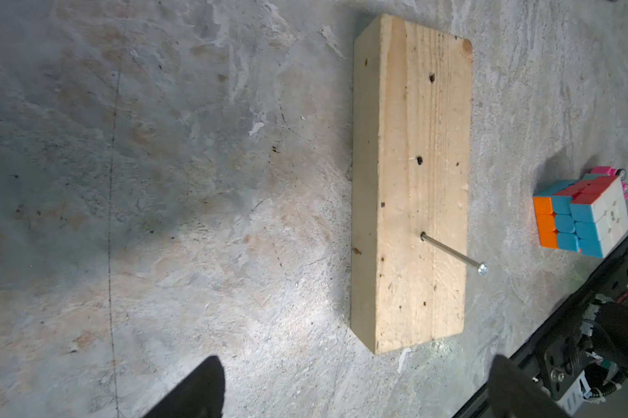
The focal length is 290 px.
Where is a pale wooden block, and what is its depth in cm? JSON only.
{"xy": [412, 181], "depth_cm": 18.9}
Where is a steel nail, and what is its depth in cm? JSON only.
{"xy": [451, 252], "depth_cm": 17.0}
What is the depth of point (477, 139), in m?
0.270
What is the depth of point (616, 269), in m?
0.372
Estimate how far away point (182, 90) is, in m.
0.166
